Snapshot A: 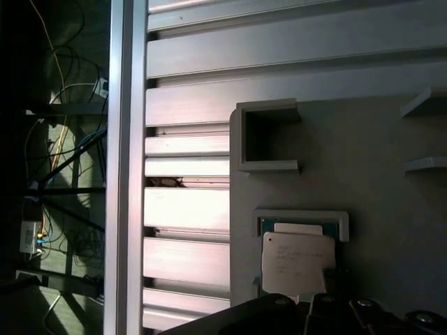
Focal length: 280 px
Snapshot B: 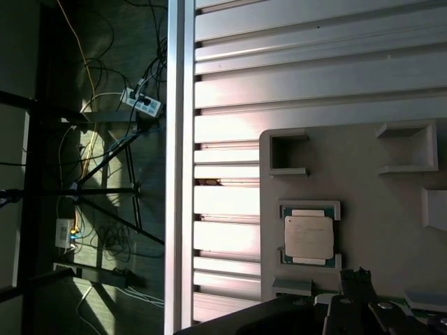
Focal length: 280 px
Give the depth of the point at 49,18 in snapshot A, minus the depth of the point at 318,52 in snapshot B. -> 95.9 cm.
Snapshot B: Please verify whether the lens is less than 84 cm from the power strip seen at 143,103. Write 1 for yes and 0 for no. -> 0
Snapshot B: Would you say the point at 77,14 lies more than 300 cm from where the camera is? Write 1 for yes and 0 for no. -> 0
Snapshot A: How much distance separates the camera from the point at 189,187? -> 23.3 cm.
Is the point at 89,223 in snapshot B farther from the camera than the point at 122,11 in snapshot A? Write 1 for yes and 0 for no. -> 1
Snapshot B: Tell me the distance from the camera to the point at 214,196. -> 30.5 cm.
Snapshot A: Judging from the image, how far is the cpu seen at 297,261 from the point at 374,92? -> 12.5 cm.
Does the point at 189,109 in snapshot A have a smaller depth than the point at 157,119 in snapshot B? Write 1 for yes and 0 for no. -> 1
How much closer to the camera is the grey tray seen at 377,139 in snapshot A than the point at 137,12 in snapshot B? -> 112.0 cm.
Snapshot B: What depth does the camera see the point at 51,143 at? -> 140.6 cm.
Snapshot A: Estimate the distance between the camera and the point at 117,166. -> 23.9 cm.
